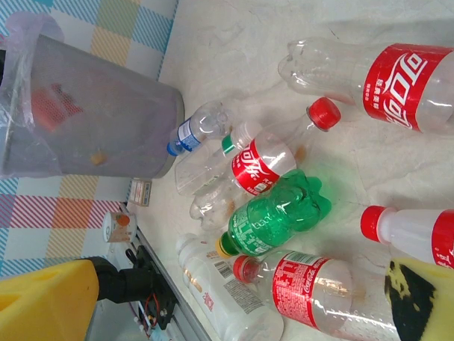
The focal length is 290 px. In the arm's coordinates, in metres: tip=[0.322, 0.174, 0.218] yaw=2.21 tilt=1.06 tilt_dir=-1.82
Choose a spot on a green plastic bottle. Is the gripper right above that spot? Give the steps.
Green plastic bottle: pixel (291, 208)
Going straight down, the gripper lands at: (444, 257)
Gap right in the image: about -0.103 m
Gap up in the image: about 0.046 m
Image right, in the arm's axes = (cos(yaw), sin(yaw)) = (cos(2.21), sin(2.21)) = (-0.597, 0.803)
Image up, in the arm's axes = (-sin(yaw), cos(yaw)) = (-0.803, -0.597)
Move = gap right * image right + gap up * image up = -0.103 * (-0.597, 0.803) + 0.046 * (-0.803, -0.597) = (0.025, -0.110) m
Target = tip + move = (0.322, 0.174) + (0.025, -0.110) = (0.347, 0.064) m
Distance to move = sqrt(0.025^2 + (-0.110)^2) = 0.113 m
Lined up (within 0.02 m)? 0.113 >= 0.02, so no
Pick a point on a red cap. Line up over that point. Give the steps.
Red cap: pixel (324, 114)
Going straight down, the gripper lands at: (444, 257)
Gap right in the image: about -0.064 m
Gap up in the image: about 0.132 m
Image right, in the arm's axes = (cos(yaw), sin(yaw)) = (cos(2.21), sin(2.21)) = (-0.597, 0.803)
Image up, in the arm's axes = (-sin(yaw), cos(yaw)) = (-0.803, -0.597)
Move = gap right * image right + gap up * image up = -0.064 * (-0.597, 0.803) + 0.132 * (-0.803, -0.597) = (-0.068, -0.130) m
Target = tip + move = (0.322, 0.174) + (-0.068, -0.130) = (0.254, 0.044) m
Distance to move = sqrt((-0.068)^2 + (-0.130)^2) = 0.147 m
Lined up before moving (within 0.02 m)? 0.147 >= 0.02, so no
